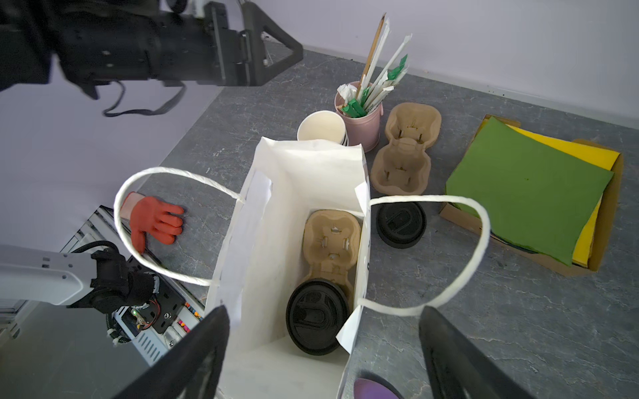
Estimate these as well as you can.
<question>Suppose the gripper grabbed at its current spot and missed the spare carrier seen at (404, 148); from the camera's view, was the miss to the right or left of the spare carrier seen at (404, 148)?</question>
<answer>Left</answer>
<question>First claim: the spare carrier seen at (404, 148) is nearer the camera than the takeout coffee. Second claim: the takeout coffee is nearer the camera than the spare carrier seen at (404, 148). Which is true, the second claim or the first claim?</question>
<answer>The second claim</answer>
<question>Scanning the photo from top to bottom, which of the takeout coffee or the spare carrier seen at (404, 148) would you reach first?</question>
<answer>The spare carrier</answer>
